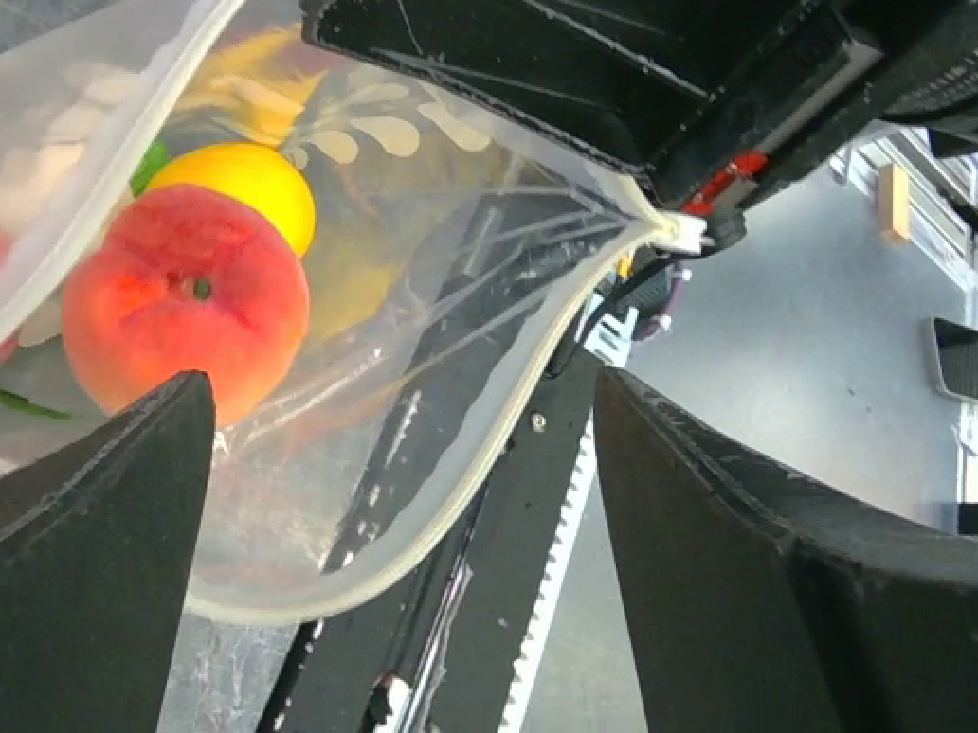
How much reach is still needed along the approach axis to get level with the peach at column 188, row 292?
Around 0.074 m forward.

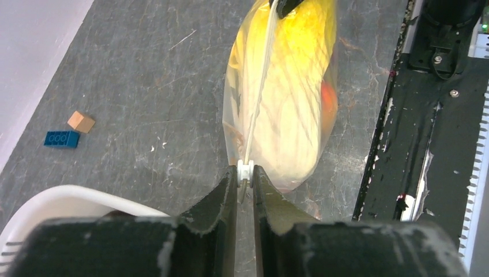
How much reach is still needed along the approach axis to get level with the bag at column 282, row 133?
Around 0.053 m forward.

